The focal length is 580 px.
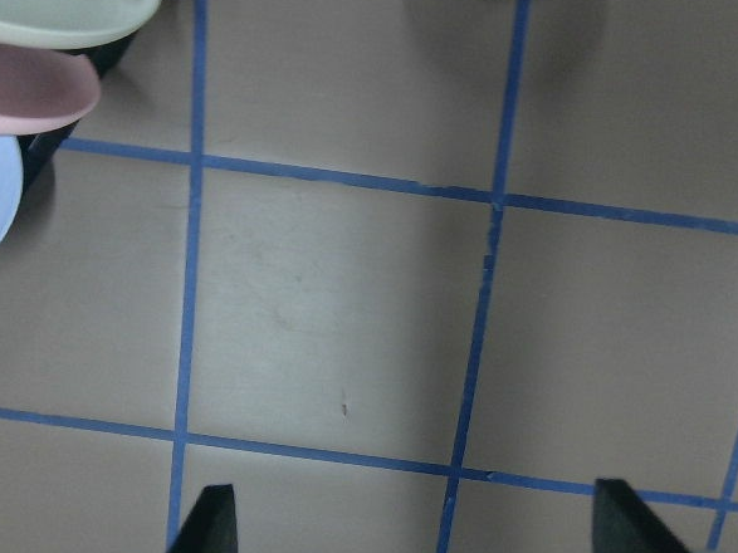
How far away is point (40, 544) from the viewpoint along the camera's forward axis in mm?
526

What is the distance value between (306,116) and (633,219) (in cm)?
27.2

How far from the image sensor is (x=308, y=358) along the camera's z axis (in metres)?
0.49

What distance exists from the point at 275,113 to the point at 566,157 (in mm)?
230

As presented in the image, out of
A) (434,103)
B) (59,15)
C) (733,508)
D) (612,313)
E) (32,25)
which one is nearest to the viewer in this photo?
(32,25)

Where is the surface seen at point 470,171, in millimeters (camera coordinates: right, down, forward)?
(80, -83, 463)

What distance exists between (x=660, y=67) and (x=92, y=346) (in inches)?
19.97

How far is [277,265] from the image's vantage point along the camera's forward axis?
477mm

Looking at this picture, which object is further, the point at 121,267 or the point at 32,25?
the point at 121,267

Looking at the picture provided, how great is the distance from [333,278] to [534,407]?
0.21 m

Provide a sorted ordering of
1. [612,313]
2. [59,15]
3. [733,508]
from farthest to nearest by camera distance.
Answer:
[733,508] > [612,313] > [59,15]

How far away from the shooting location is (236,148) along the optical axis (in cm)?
46.0

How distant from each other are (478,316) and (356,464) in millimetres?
170

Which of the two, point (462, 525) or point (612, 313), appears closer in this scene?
point (612, 313)

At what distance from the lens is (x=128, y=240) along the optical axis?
473mm

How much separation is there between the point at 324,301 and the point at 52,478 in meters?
0.29

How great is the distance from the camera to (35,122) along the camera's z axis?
34.1cm

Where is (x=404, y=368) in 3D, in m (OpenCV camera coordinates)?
(0.030, 0.079, 0.494)

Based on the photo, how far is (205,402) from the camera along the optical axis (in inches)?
19.69

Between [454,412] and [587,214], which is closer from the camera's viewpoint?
[587,214]

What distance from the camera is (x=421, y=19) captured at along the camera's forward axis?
1.448 ft

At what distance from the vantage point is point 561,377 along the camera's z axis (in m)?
0.49

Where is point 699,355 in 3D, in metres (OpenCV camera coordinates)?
(0.278, 0.066, 0.490)
